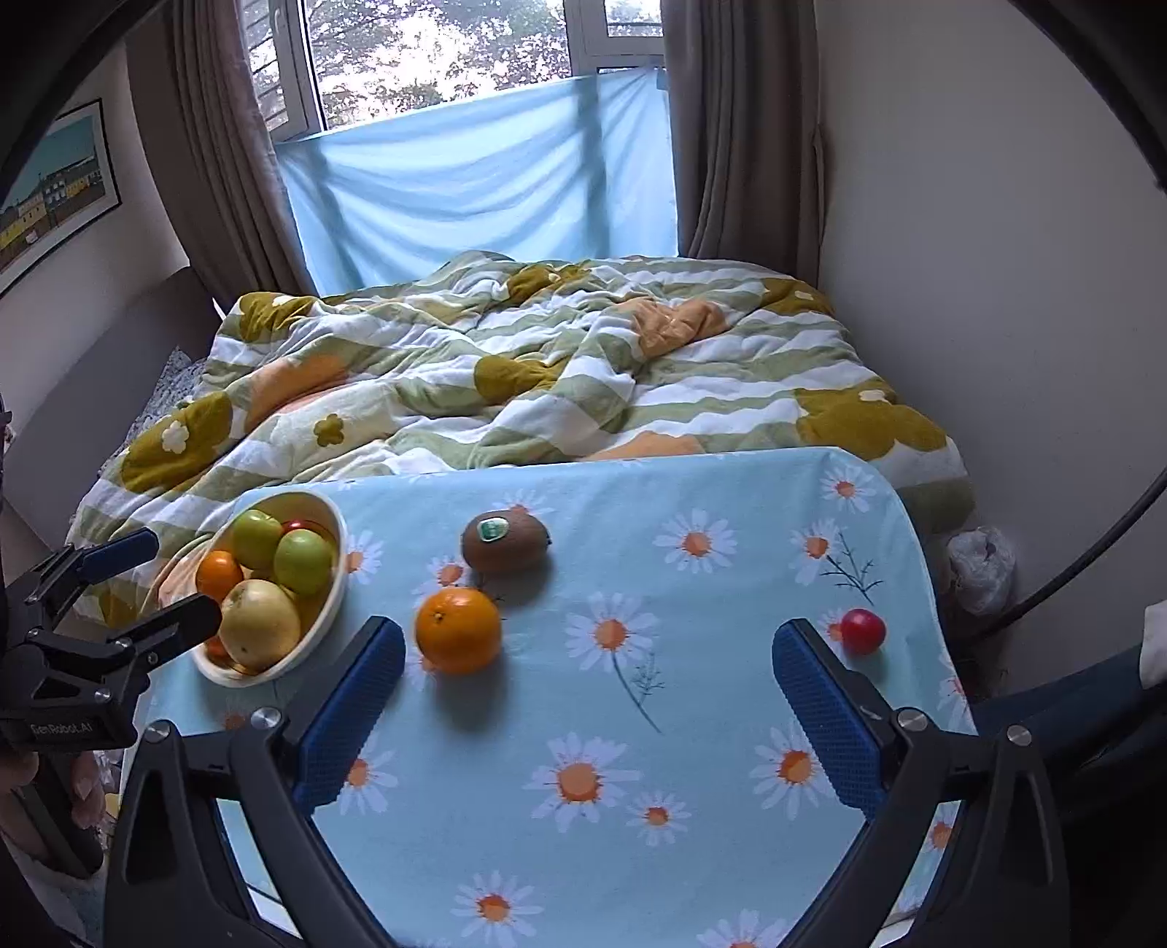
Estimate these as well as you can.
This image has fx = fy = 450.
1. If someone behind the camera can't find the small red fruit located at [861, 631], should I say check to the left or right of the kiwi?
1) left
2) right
2)
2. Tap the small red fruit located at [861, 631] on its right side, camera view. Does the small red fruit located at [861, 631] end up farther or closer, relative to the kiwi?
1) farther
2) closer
2)
